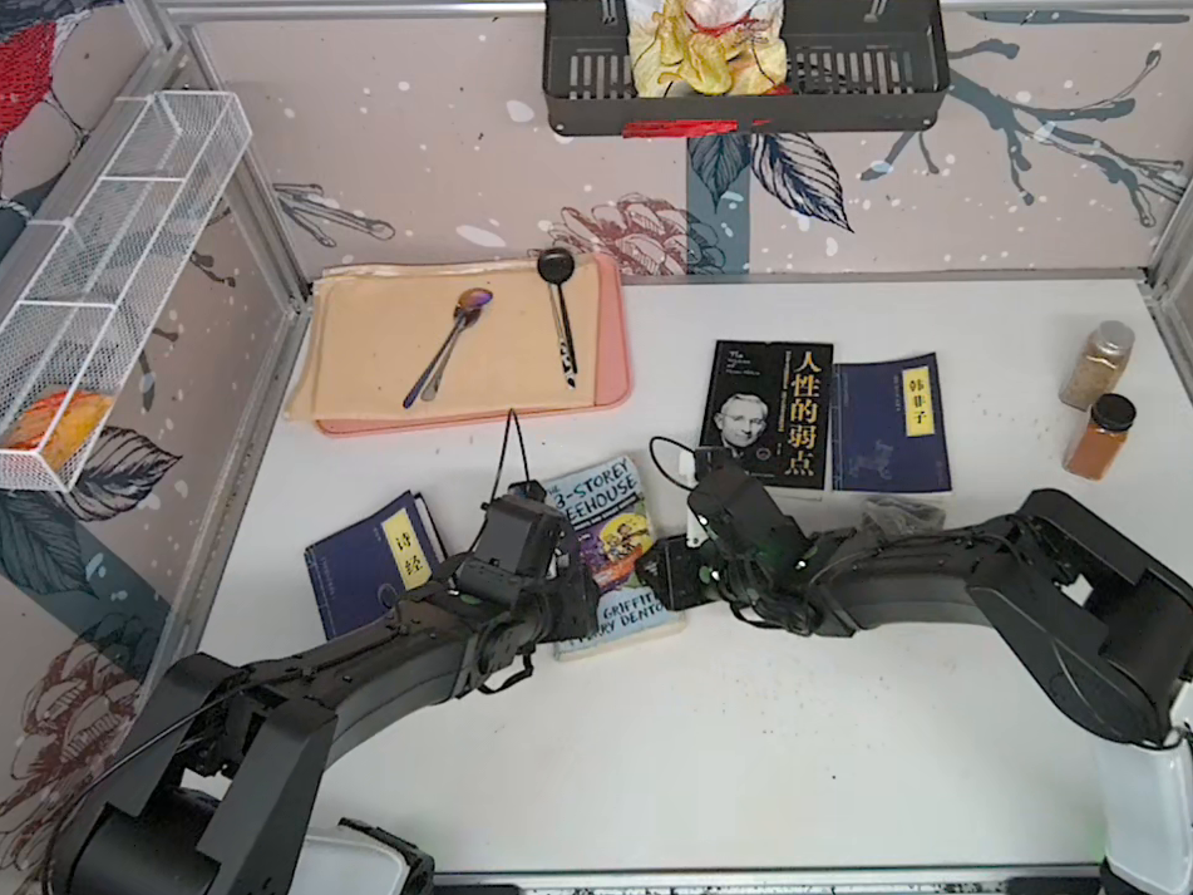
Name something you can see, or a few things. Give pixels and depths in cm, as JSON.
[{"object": "black ladle spoon", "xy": [556, 266], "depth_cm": 123.0}, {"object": "beige placemat", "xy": [434, 338], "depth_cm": 116.8}, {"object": "orange spice jar", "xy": [1094, 451], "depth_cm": 99.5}, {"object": "beige spice jar", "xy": [1098, 364], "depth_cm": 103.4}, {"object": "iridescent purple spoon", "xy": [471, 301], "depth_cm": 120.5}, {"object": "orange packet in shelf", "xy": [67, 423], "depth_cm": 67.2}]
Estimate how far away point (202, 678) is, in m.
0.47
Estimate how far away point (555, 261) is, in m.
1.23
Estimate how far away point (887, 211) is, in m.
1.23
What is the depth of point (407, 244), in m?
1.23
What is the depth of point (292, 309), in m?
1.26
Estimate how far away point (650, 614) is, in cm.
91.1
